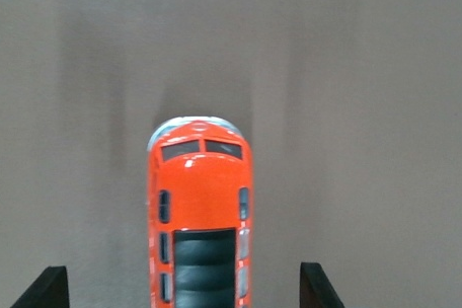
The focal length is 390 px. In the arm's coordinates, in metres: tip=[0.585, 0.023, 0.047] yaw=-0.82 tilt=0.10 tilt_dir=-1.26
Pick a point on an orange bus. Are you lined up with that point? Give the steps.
Orange bus: at (201, 231)
Going straight down, the gripper lands at: (186, 268)
Error right in the image ≈ 0.007 m
Error up in the image ≈ 0.017 m
Image right, in the arm's axes = (cos(yaw), sin(yaw)) = (cos(-0.82), sin(-0.82)) = (0.682, -0.731)
Image up, in the arm's axes = (-sin(yaw), cos(yaw)) = (0.731, 0.682)
Move = error right * image right + error up * image up = 0.007 * (0.682, -0.731) + 0.017 * (0.731, 0.682) = (0.017, 0.006) m
Goal = tip + move = (0.585, 0.023) + (0.017, 0.006) = (0.602, 0.029) m
Length of the move = sqrt(0.017^2 + 0.006^2) = 0.018 m
Lined up (within 0.02 m)? 0.018 < 0.02, so yes
